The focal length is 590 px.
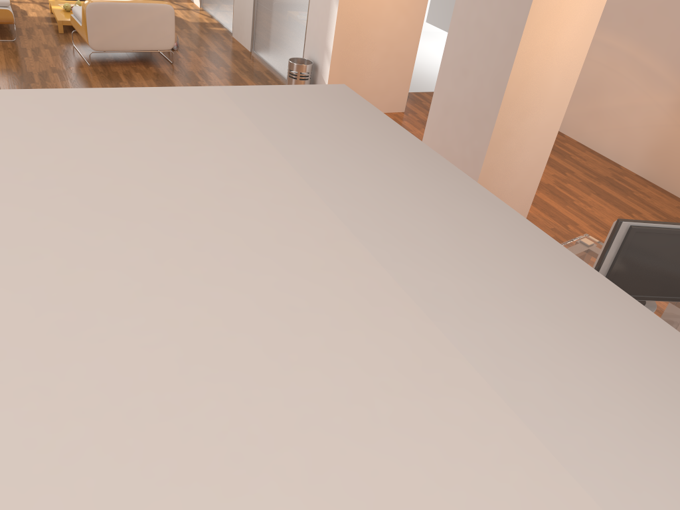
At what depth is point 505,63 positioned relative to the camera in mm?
3729

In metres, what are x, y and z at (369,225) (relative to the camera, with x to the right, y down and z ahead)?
(0.01, -0.01, 0.30)

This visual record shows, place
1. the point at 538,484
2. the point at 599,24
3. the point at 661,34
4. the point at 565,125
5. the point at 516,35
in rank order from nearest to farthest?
1. the point at 538,484
2. the point at 516,35
3. the point at 661,34
4. the point at 599,24
5. the point at 565,125

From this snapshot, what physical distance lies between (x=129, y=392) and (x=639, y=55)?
21.7 feet

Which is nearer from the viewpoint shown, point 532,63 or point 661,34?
point 532,63

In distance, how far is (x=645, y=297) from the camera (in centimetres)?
247

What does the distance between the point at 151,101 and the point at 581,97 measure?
22.2 feet

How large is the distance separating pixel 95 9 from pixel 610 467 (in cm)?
676

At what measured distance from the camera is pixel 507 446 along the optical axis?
0.62ft

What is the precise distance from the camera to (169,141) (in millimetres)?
343

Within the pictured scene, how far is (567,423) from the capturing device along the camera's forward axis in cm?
20

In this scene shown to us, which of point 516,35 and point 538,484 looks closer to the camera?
point 538,484

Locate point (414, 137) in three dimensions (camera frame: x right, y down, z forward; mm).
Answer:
(51, -81, 406)

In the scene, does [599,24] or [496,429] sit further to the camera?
[599,24]

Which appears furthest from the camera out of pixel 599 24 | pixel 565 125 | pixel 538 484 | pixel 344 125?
pixel 565 125

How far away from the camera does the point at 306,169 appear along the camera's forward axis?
13.3 inches

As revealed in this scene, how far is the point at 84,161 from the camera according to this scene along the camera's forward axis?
31 cm

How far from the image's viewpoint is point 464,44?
13.2 feet

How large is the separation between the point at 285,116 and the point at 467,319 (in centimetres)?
22

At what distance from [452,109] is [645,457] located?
168 inches

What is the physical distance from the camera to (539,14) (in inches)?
140

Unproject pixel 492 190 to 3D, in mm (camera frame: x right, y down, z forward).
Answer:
(1099, -467, 4245)

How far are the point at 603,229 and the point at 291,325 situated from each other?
506 centimetres
